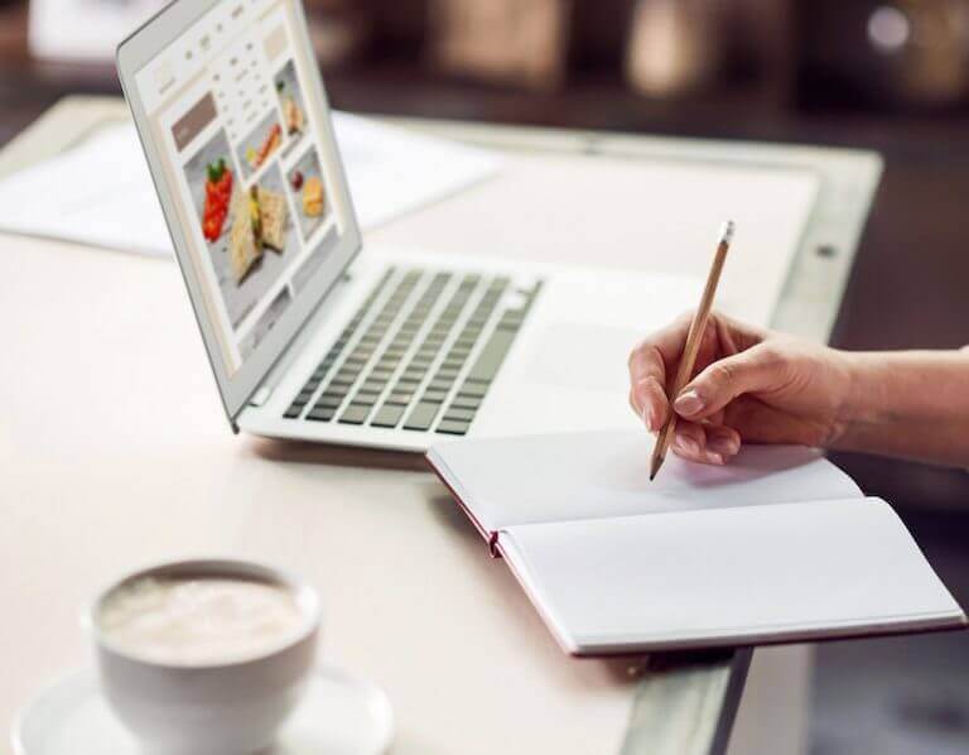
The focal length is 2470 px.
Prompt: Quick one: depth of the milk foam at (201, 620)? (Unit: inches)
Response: 45.7 inches from the camera.

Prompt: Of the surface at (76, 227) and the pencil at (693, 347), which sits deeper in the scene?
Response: The surface at (76, 227), it's more distant.

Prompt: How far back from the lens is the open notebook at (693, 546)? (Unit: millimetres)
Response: Roughly 1340 millimetres.

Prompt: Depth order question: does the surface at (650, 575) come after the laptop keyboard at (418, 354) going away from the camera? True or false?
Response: False

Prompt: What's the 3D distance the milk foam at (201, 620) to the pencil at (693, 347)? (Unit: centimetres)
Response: Approximately 40.5 centimetres.

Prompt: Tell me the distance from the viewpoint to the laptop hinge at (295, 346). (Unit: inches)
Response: About 62.8 inches from the camera.

